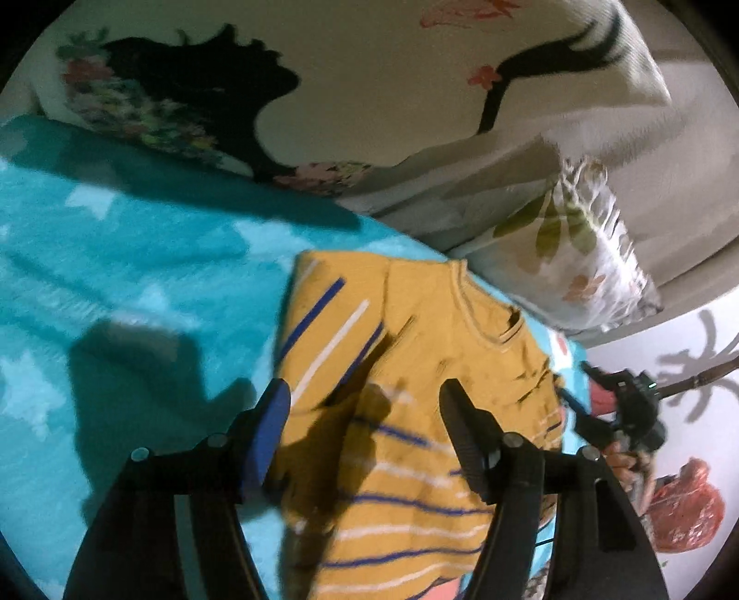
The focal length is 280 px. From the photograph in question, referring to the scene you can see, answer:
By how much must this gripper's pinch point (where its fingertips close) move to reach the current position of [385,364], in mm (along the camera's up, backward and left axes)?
(-3, -54, -13)

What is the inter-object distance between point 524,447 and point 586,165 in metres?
0.245

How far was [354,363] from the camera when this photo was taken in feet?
0.567

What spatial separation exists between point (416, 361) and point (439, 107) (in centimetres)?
16.9

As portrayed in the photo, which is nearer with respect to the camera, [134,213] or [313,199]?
[134,213]

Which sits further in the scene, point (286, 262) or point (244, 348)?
point (286, 262)

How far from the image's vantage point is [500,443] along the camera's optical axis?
0.071m

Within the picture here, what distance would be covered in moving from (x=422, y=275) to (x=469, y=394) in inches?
4.44

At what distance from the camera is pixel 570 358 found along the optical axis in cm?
49.4

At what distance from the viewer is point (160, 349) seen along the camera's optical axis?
0.410 feet

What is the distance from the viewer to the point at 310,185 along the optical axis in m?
0.198

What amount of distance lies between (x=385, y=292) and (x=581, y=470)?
18.5cm

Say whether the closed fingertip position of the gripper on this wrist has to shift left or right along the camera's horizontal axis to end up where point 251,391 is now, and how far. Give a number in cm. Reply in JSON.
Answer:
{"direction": "left", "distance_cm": 6.6}

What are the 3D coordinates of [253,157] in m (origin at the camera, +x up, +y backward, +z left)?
(0.090, -0.143, 0.067)

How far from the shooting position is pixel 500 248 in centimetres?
29.2

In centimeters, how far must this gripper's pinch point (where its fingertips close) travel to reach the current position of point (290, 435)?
5.3

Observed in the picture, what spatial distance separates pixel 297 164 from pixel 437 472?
232 millimetres

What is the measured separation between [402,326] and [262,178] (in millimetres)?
152

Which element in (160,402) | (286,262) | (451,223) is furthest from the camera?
(451,223)

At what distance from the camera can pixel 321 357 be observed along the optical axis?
16.3 cm

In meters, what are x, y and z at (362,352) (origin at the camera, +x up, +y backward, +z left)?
(-0.028, -0.178, 0.002)

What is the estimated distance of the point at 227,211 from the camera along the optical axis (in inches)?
6.73

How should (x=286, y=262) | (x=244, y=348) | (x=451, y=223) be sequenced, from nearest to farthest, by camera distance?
1. (x=244, y=348)
2. (x=286, y=262)
3. (x=451, y=223)

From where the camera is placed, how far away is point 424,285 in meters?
0.250

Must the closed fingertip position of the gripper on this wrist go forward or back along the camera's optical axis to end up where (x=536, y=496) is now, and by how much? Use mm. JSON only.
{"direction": "back", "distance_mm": 82}

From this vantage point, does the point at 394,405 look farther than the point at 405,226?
No

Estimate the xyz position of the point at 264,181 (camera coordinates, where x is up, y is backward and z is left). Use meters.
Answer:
(0.090, -0.181, 0.073)
